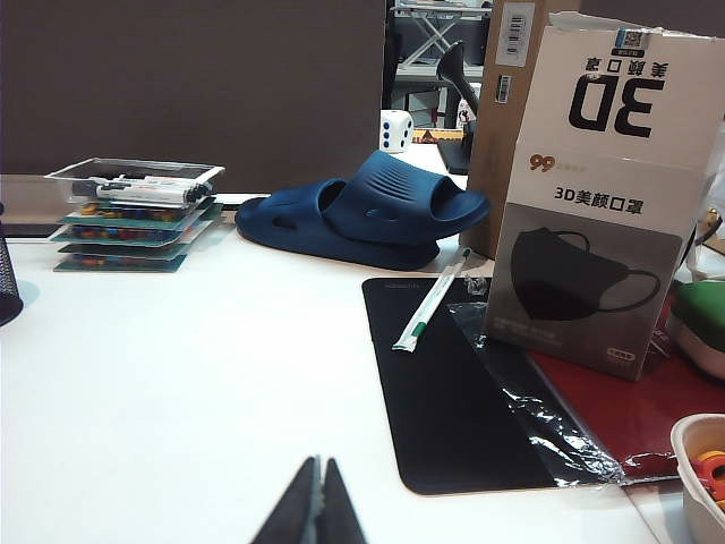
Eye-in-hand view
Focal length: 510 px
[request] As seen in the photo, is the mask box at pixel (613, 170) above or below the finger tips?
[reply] Above.
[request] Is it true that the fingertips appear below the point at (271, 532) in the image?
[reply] No.
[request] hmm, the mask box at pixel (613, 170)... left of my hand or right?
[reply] Right.
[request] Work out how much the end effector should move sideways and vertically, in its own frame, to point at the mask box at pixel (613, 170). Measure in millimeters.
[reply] 169 mm to the right and 44 mm down.
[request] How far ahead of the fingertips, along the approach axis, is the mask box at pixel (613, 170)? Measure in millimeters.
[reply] Approx. 276 mm.
